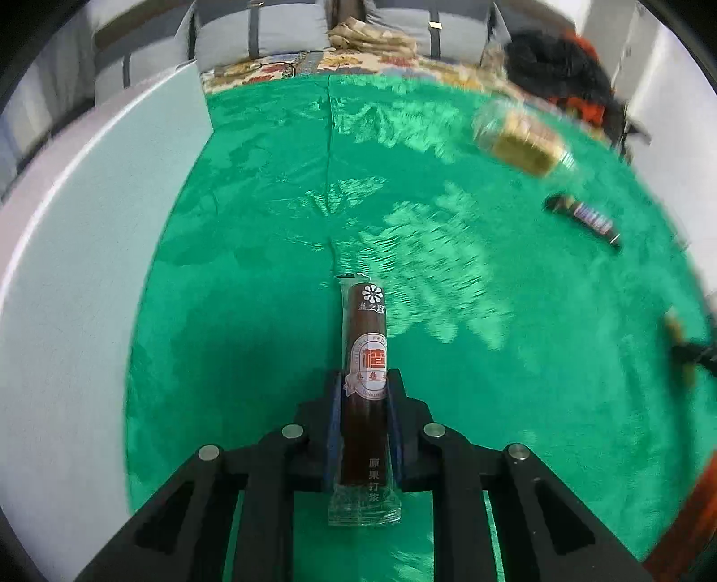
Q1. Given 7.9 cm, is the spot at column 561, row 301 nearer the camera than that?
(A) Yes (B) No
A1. (B) No

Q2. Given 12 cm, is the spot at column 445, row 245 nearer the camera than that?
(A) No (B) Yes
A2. (A) No

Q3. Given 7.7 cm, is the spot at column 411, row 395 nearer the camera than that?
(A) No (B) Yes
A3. (A) No

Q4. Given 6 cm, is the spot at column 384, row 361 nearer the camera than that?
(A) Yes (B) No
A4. (B) No

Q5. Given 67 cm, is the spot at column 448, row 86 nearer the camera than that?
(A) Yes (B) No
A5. (A) Yes

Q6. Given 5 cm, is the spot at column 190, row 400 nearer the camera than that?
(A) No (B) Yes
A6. (A) No

